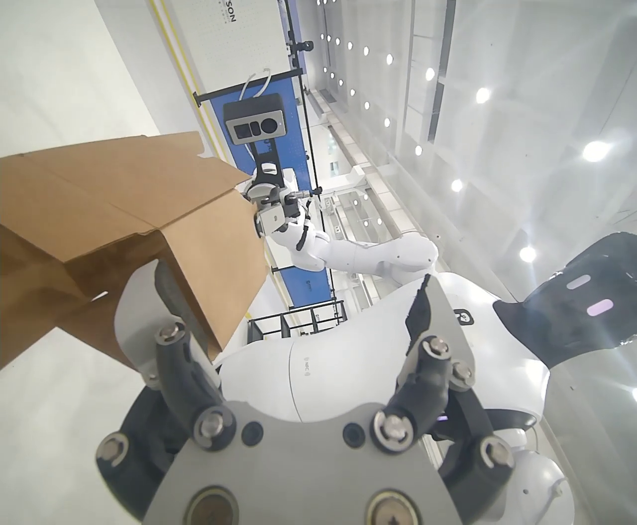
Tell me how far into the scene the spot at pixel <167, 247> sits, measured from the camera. 10.8cm
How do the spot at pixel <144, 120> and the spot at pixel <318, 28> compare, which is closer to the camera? The spot at pixel <144, 120>
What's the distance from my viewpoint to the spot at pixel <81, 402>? 24.7cm
